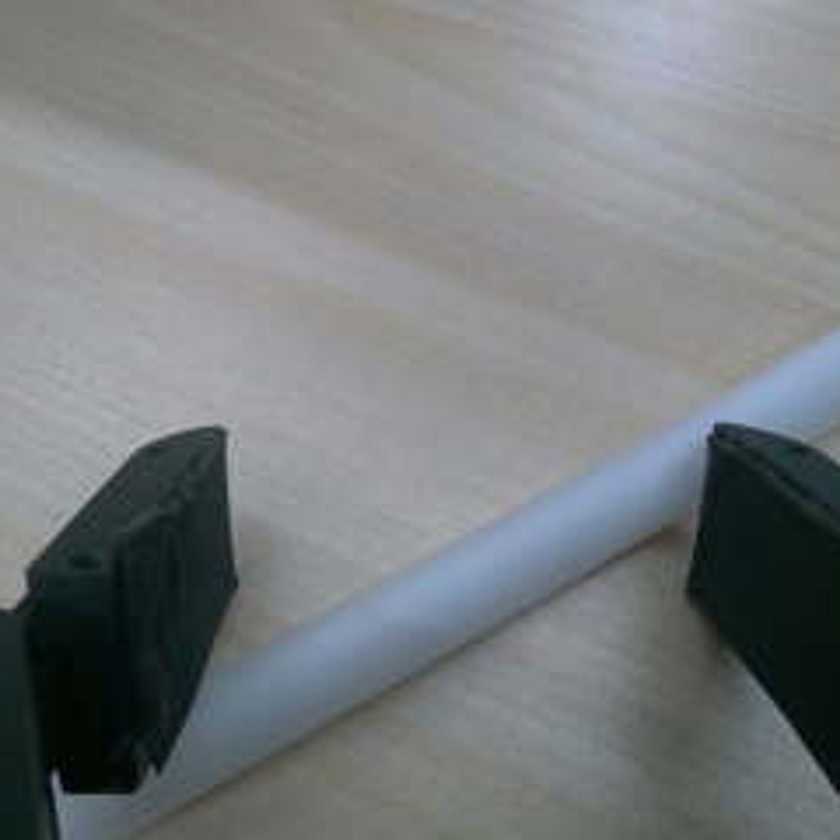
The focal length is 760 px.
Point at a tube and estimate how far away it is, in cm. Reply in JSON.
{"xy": [530, 540], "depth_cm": 10.4}
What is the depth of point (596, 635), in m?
0.104
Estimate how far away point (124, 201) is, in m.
0.136
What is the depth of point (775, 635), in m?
0.076
